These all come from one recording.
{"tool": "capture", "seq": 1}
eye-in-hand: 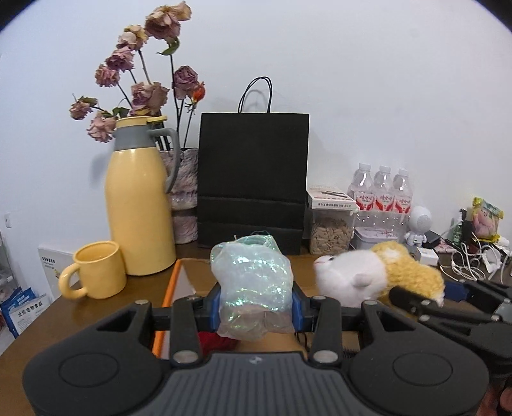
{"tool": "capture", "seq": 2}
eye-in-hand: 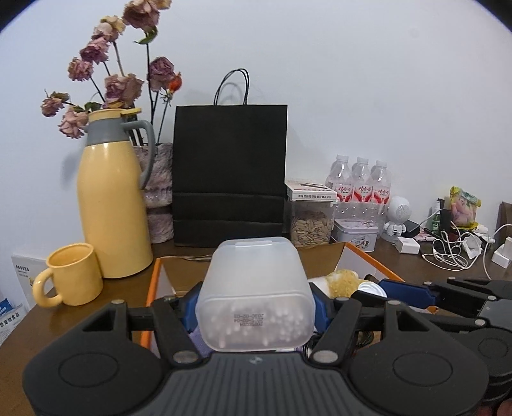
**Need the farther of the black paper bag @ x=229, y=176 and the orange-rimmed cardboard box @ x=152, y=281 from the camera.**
black paper bag

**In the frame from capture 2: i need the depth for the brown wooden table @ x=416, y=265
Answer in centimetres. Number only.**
47

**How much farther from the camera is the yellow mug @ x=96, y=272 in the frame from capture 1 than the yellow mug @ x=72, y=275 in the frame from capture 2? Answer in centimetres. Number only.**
5

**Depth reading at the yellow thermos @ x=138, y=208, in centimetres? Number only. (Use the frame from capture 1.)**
40

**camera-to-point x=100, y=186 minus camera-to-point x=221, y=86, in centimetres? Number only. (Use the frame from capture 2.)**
-17

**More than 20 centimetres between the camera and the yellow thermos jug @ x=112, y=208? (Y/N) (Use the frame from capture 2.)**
Y.

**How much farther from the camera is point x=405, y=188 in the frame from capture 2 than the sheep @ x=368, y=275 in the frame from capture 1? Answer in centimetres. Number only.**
45

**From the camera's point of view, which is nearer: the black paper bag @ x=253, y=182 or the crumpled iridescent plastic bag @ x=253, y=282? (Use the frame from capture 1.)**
crumpled iridescent plastic bag

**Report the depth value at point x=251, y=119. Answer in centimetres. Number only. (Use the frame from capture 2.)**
46

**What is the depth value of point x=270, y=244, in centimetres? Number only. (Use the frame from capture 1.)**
15

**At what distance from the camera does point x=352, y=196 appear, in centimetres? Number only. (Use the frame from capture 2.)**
58

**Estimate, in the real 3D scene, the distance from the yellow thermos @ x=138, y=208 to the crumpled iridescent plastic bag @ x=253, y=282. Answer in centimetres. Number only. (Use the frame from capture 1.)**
35

